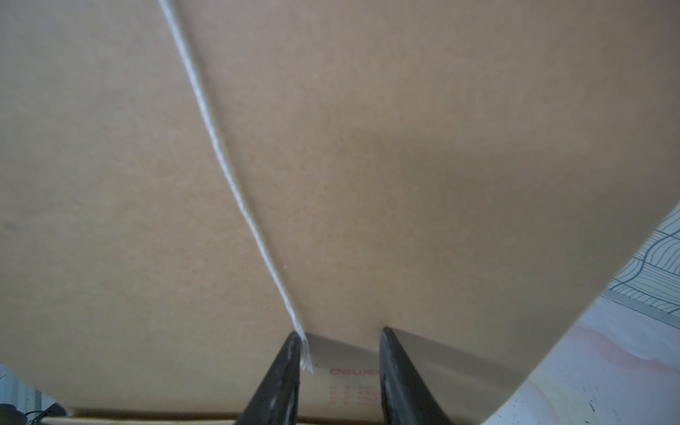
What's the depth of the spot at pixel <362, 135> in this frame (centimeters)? 6.2 centimetres.
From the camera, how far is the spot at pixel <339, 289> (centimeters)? 9.0 centimetres.
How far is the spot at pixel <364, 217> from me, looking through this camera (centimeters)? 7.5 centimetres.
